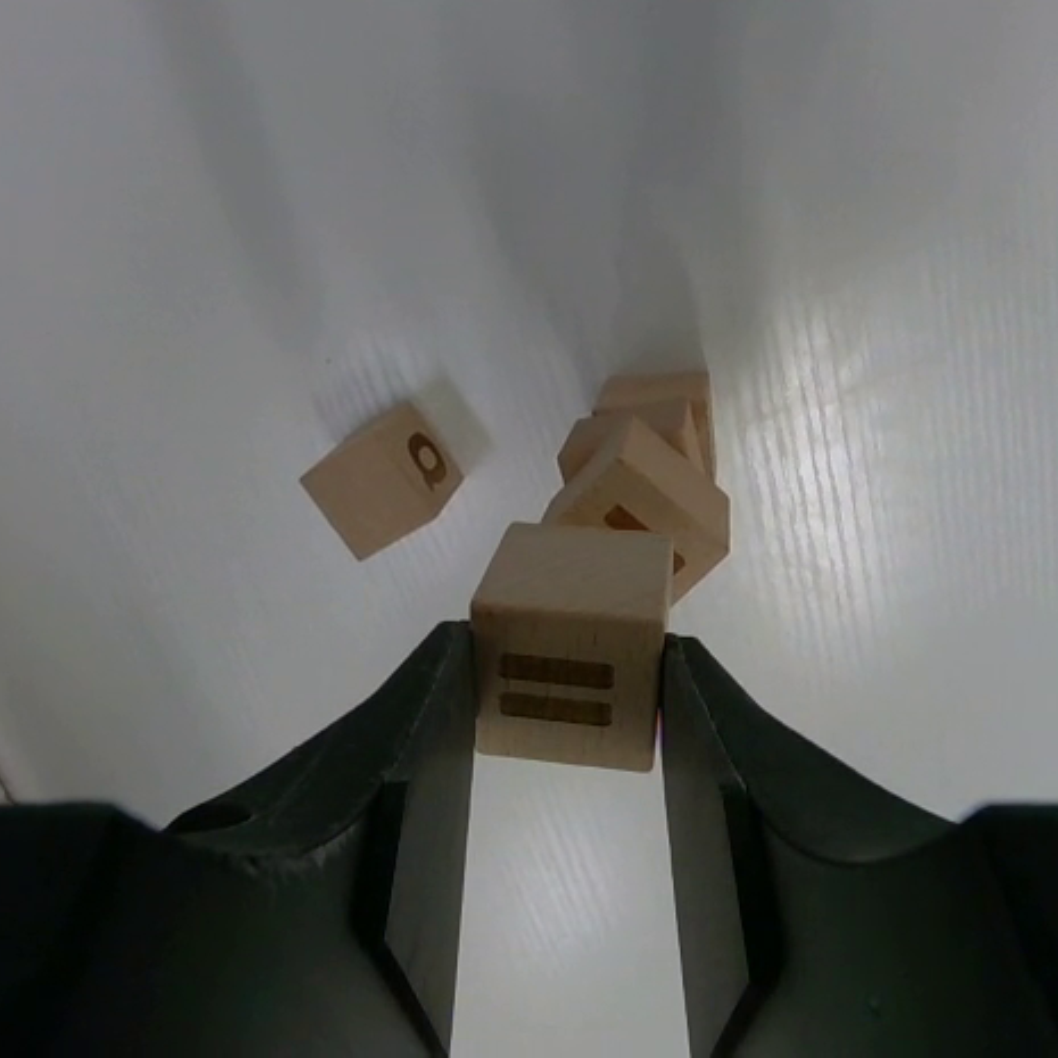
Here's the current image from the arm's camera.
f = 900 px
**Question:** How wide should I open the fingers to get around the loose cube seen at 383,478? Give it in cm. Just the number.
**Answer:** 4.0

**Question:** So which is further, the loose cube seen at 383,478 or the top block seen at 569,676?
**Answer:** loose cube

